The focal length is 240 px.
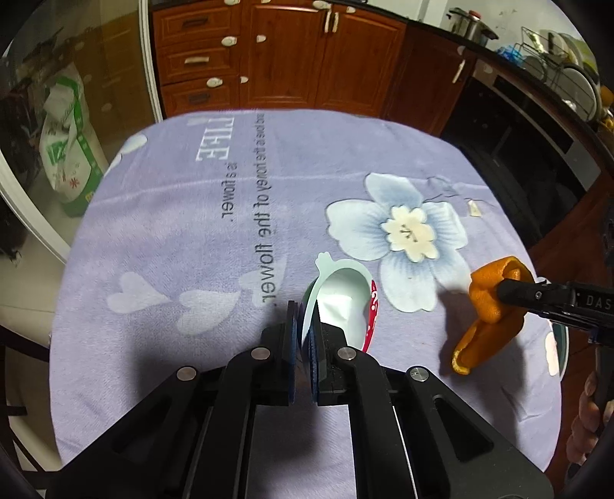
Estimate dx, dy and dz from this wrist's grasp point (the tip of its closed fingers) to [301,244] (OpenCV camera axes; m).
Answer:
(0.001, -0.039, 0.065)

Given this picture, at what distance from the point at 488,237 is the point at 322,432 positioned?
289 mm

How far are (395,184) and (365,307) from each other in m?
0.180

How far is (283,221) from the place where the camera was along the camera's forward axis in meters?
0.205

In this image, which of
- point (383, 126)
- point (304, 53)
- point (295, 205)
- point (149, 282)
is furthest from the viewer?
point (304, 53)

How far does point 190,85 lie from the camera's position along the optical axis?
34.65 inches

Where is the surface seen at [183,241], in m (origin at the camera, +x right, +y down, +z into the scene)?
(-0.098, -0.007, 0.182)

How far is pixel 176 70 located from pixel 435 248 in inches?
50.20

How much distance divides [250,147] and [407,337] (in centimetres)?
25.6

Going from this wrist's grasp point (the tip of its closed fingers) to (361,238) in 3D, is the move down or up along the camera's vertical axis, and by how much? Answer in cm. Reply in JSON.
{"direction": "up", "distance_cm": 4.4}

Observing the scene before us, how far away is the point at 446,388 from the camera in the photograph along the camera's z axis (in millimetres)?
55

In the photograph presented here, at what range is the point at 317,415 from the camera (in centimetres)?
12.6

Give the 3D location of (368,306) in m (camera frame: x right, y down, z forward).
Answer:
(0.039, 0.032, 0.128)

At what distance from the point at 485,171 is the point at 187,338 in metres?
0.929

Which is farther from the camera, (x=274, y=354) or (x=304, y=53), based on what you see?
(x=304, y=53)

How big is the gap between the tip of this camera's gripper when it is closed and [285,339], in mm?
42

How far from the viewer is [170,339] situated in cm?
14.1

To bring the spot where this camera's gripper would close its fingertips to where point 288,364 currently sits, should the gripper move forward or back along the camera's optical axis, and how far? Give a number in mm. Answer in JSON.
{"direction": "back", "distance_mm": 55}

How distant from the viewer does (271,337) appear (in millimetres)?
92

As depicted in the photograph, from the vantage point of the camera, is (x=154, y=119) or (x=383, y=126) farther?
(x=154, y=119)

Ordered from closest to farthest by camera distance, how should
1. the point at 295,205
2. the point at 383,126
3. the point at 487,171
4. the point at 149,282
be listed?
1. the point at 149,282
2. the point at 295,205
3. the point at 383,126
4. the point at 487,171

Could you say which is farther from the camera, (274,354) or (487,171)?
(487,171)

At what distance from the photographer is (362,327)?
0.127 m

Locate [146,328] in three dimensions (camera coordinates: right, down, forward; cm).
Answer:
(-11.3, 5.8, 14.1)

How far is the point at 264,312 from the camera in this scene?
0.529 ft

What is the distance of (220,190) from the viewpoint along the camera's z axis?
0.215 m
